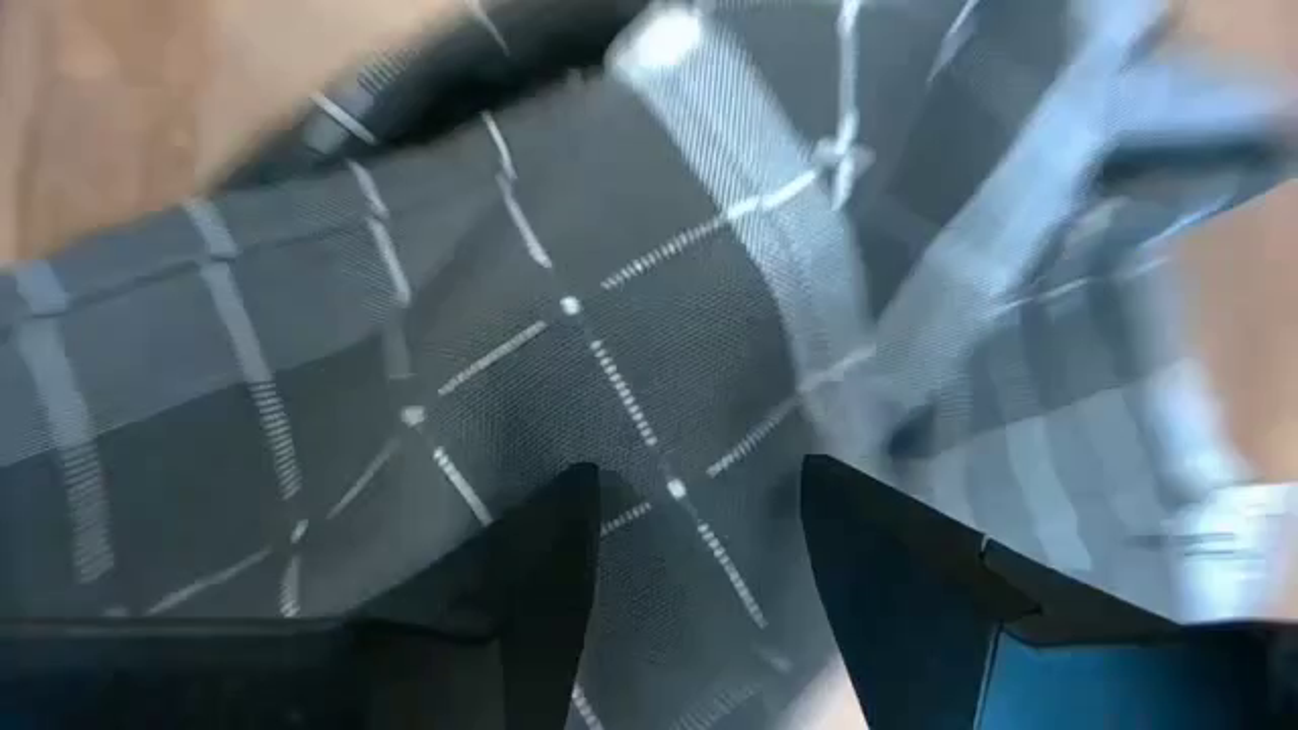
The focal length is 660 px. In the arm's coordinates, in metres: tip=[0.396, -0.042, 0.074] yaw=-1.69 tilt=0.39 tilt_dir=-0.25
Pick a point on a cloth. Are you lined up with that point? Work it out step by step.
Cloth: at (607, 347)
Spot straight below the gripper: (709, 482)
Gap right in the picture ≈ -0.018 m
Gap up in the picture ≈ 0.024 m
Picture right, in the arm's axes = (cos(yaw), sin(yaw)) = (cos(-1.69), sin(-1.69)) = (-0.119, -0.993)
Picture up, in the arm's axes = (-sin(yaw), cos(yaw)) = (0.993, -0.119)
Move = gap right * picture right + gap up * picture up = -0.018 * (-0.119, -0.993) + 0.024 * (0.993, -0.119) = (0.026, 0.015) m
New position = tip + move = (0.396, -0.042) + (0.026, 0.015) = (0.422, -0.027) m
Length of the move = sqrt(0.026^2 + 0.015^2) = 0.030 m
Lined up (within 0.02 m)? 0.030 >= 0.02, so no
